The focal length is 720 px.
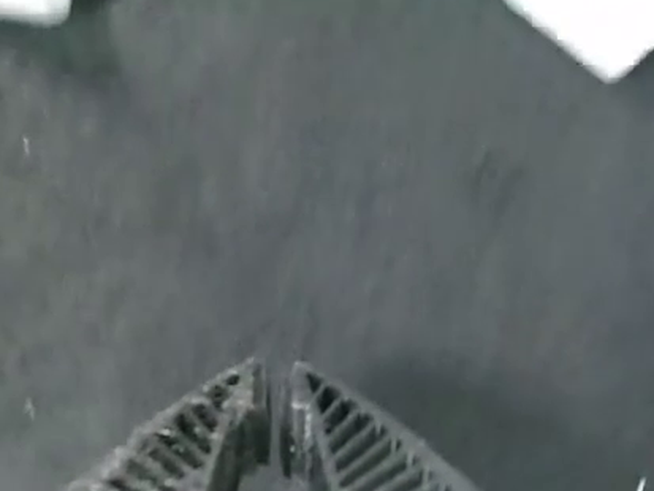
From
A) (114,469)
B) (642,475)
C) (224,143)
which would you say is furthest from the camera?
(224,143)

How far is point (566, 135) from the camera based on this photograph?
171 mm

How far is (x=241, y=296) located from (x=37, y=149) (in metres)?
0.060

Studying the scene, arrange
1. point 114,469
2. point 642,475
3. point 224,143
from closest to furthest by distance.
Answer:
point 114,469 < point 642,475 < point 224,143

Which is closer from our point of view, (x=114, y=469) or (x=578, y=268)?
(x=114, y=469)

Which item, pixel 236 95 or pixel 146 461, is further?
pixel 236 95

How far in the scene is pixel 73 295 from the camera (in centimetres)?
15.8

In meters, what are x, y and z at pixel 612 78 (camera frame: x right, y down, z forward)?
(0.068, -0.040, 0.176)

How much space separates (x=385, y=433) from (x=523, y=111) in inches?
3.76

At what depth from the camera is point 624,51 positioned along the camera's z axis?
0.173 meters

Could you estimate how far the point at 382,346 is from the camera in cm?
15.5

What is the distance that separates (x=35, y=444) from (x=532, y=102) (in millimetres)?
135

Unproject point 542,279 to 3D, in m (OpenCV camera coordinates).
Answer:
(0.048, 0.008, 0.160)

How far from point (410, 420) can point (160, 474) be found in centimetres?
6.7

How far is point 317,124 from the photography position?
0.561ft

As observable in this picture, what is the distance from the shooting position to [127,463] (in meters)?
0.099

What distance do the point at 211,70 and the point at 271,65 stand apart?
14 mm

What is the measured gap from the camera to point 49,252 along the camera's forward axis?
0.527 ft

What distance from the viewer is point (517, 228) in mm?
164

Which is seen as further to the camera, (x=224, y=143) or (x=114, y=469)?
(x=224, y=143)

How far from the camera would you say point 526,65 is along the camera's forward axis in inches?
6.95

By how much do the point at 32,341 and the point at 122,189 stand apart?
0.039 metres

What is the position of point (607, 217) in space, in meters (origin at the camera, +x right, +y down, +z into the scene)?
(0.063, -0.006, 0.165)
